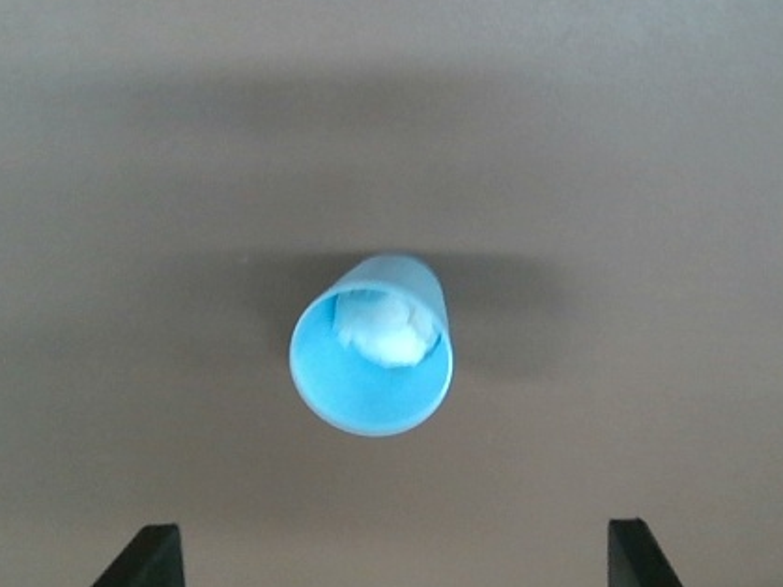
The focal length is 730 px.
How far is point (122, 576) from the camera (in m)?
0.125
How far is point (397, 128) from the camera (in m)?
0.381
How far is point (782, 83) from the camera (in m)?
0.360
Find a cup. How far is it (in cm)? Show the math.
Pixel: (372, 352)
Edge pixels: (291, 361), (448, 335)
Span in pixels = √((448 - 291)² + (361 - 335)²) = 159 px
True span ≈ 8.4 cm
Distance from the camera = focal length · true span / span in pixels = 730 · 8.4 / 159 = 38.6 cm
